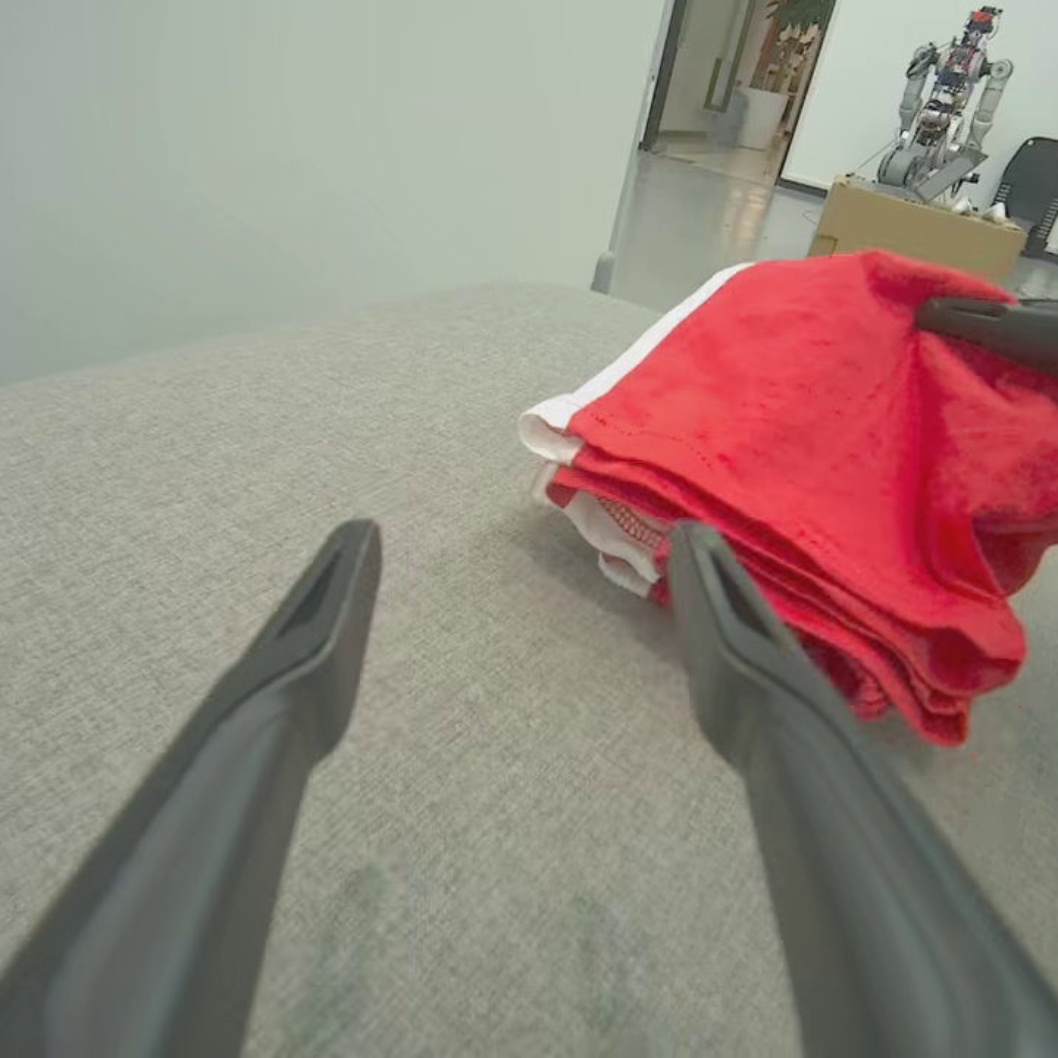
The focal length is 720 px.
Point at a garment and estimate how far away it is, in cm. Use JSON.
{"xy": [889, 460], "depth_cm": 21.9}
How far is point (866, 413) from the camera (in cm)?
22.5
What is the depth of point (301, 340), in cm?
39.9
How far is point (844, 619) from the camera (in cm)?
18.9
